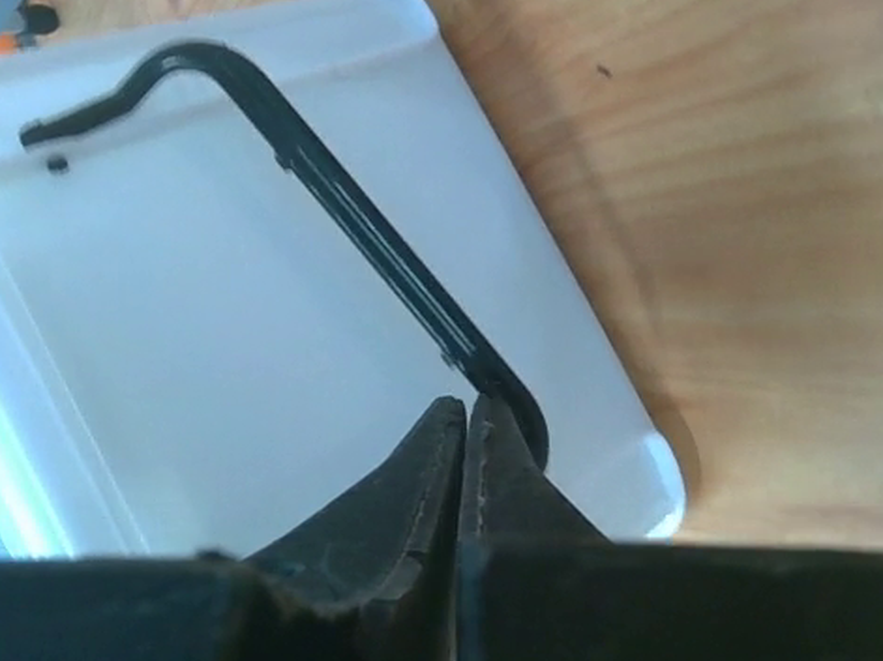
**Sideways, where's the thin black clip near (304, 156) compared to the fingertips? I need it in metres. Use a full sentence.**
Centering the tool tip on the thin black clip near (304, 156) calls for a sideways translation of 0.028 metres to the left.

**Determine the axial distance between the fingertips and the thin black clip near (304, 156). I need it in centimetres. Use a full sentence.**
Looking down the gripper's axis, the fingertips are behind the thin black clip near (304, 156) by 3.3 centimetres.

